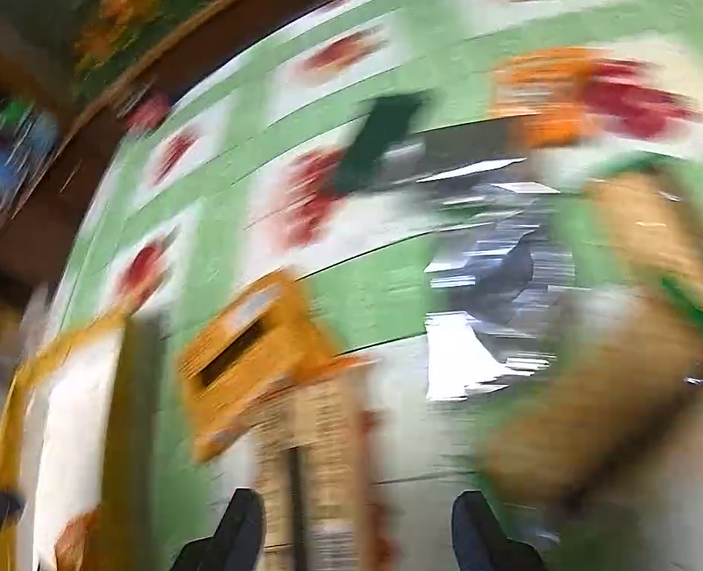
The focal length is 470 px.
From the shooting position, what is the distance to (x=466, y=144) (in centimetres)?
23.3

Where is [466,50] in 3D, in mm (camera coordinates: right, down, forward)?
(87, -188, 329)

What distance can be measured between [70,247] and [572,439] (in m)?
1.656

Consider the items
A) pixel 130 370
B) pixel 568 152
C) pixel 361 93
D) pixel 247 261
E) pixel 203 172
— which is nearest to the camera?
pixel 568 152

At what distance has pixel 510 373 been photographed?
171mm

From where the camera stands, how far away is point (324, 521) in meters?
0.173

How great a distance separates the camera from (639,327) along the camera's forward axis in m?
0.138

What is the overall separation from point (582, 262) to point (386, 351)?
10.2 centimetres

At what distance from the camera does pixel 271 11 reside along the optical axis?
108.1cm

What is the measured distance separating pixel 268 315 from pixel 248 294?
27mm

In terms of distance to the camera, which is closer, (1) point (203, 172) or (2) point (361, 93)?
(2) point (361, 93)

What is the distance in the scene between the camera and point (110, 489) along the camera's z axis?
225 mm

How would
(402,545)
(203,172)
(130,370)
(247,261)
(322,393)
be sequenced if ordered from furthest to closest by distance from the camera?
(203,172) → (247,261) → (130,370) → (322,393) → (402,545)

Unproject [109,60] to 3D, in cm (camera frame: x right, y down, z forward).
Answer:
(-69.4, -70.0, 114.3)

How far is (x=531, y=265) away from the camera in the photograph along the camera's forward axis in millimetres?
183

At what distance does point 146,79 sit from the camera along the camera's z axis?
45.94 inches

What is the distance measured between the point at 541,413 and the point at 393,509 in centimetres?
7.6

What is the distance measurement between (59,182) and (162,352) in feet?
4.273

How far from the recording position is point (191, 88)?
2.002 feet

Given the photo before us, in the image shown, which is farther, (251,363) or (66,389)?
(66,389)

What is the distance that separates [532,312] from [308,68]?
1.220 ft

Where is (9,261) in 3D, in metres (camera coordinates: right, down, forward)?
(-1.222, -0.151, 1.373)

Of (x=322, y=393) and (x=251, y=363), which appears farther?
(x=251, y=363)
